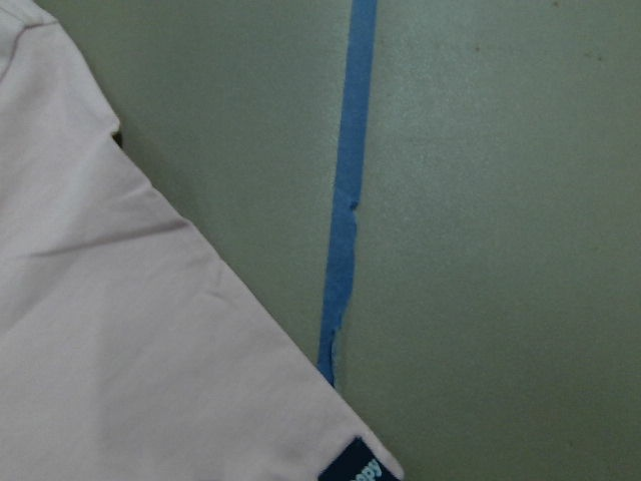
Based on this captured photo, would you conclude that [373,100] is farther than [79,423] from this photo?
Yes

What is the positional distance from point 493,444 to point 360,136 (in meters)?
0.117

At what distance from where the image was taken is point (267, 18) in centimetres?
18.8

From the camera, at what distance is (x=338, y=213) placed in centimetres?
17.0

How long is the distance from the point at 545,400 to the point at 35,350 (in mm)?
176

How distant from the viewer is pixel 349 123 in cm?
17.7

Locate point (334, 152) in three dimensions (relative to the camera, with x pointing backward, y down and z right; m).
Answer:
(-0.175, -0.033, 0.005)

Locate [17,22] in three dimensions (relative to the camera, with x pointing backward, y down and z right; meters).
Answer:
(-0.189, -0.089, -0.125)

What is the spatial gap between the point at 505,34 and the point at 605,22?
41 millimetres

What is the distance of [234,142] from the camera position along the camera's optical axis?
0.580 feet

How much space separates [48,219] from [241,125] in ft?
0.262

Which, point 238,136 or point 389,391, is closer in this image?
point 389,391

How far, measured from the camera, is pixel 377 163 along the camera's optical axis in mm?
174

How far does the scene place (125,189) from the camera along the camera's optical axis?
6.84 inches

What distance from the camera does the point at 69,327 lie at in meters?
0.164

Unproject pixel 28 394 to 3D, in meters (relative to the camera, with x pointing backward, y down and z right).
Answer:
(-0.159, 0.054, -0.101)

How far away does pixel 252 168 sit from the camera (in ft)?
0.573

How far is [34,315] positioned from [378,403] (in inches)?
4.92

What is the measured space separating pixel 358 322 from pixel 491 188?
0.227ft

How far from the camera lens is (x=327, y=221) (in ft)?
0.556

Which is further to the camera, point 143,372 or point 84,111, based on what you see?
point 84,111
